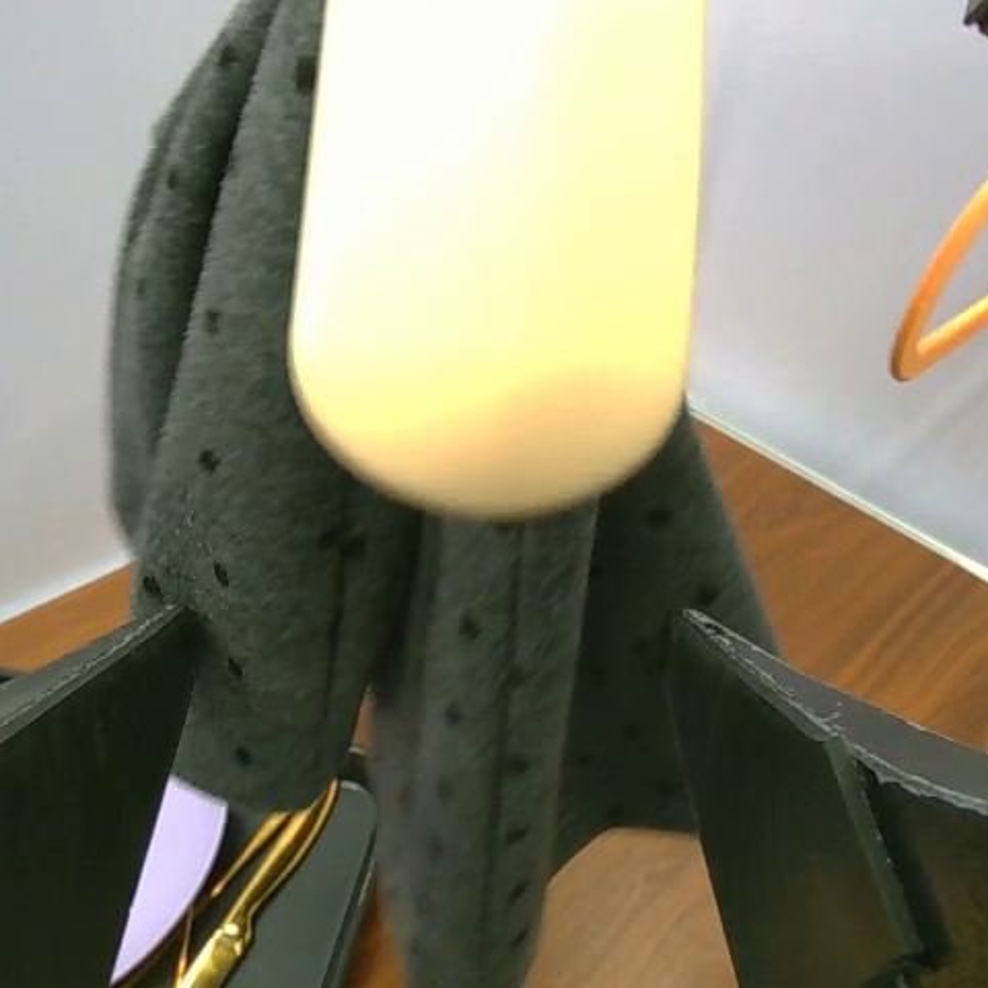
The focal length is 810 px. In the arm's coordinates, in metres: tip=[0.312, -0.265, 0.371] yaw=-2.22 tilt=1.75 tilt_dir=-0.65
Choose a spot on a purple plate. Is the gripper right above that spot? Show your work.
Purple plate: pixel (173, 875)
Where the gripper would land: (427, 633)
Error right in the picture ≈ -0.159 m
Error up in the picture ≈ 0.122 m (measured parallel to the ground, though from here the point appears below the landing spot)
Picture right, in the arm's axes = (cos(yaw), sin(yaw)) = (cos(-2.22), sin(-2.22)) = (-0.605, -0.797)
Picture up, in the arm's axes = (-sin(yaw), cos(yaw)) = (0.797, -0.605)
Move = error right * picture right + error up * picture up = -0.159 * (-0.605, -0.797) + 0.122 * (0.797, -0.605) = (0.193, 0.053) m
Target = tip + move = (0.312, -0.265) + (0.193, 0.053) = (0.505, -0.212) m
Distance to move = sqrt(0.193^2 + 0.053^2) = 0.200 m
Lined up (within 0.02 m)? 0.200 >= 0.02, so no
